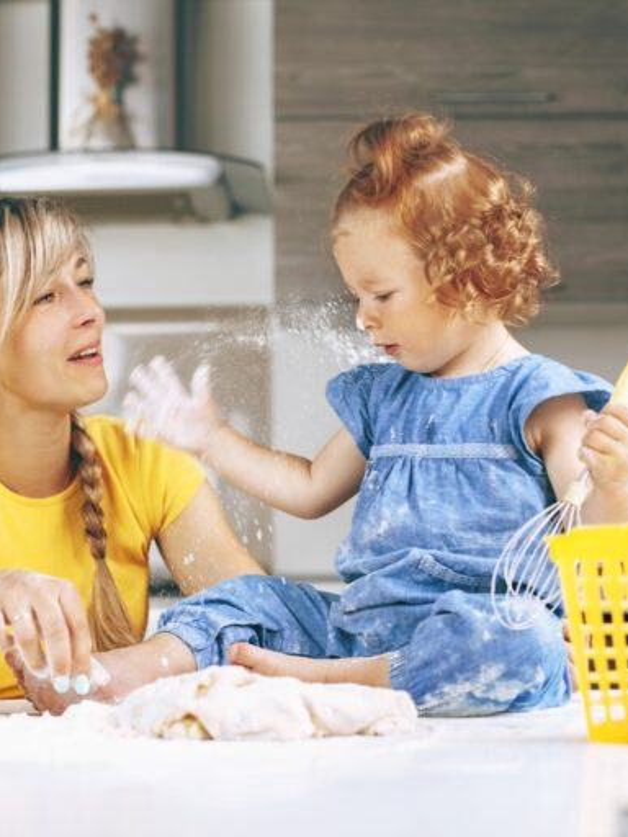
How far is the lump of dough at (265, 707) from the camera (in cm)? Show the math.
Edges: (110, 707), (416, 707)
True size: about 20.3 cm
Size in the image = 416 - 110 = 306 px
Focal length: about 1510 px
Distance from the camera = focal length * true size / size in the image = 1510 * 20.3 / 306 = 100.2 cm
